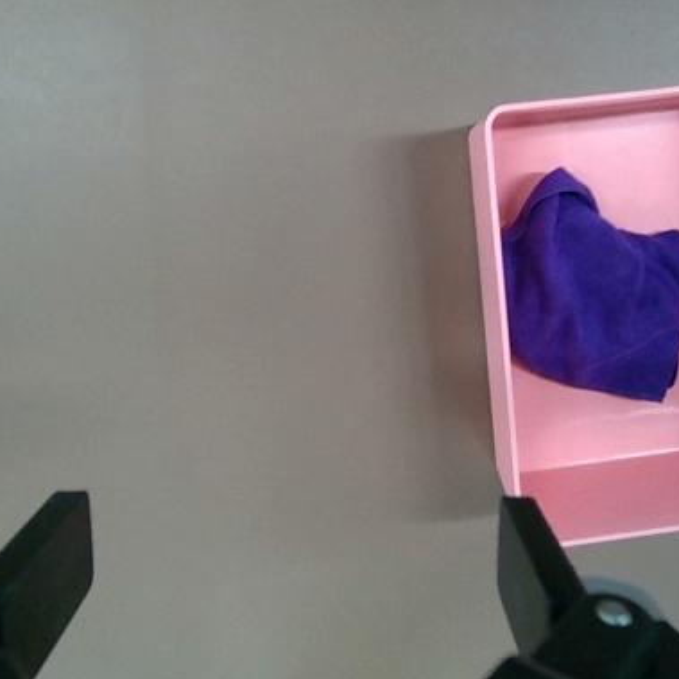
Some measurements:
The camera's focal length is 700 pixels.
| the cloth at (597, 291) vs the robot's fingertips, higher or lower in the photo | higher |
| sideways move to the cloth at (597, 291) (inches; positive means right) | +8.3 |
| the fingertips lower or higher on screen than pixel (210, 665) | higher |
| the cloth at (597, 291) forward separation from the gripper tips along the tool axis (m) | 0.382 |
